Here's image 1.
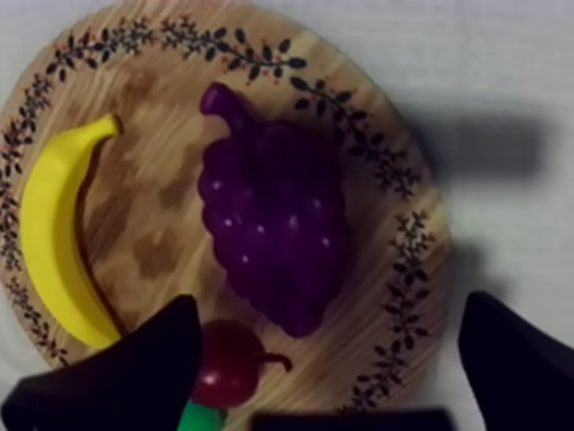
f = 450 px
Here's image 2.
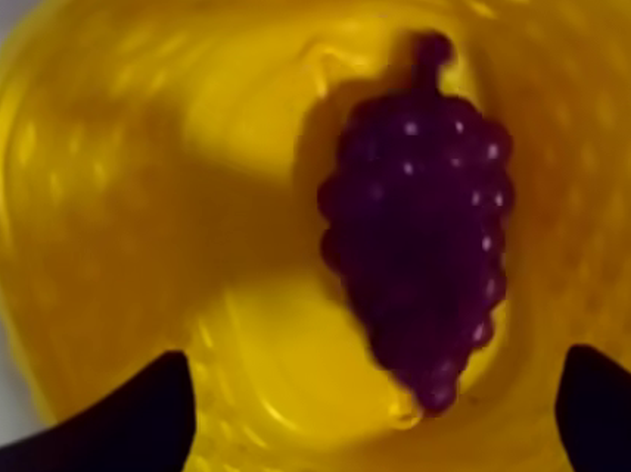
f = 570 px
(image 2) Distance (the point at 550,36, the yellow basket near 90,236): 16.3 centimeters
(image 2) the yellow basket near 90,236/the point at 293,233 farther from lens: the point at 293,233
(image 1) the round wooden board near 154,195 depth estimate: 25.8 centimeters
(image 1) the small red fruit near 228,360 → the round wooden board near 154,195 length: 10.6 centimeters
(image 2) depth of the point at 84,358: 16.7 centimeters
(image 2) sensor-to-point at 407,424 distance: 25.9 centimeters
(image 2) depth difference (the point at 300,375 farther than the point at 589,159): 8.8 centimeters
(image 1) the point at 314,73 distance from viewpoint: 20.9 centimeters
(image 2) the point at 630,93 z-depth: 13.6 centimeters
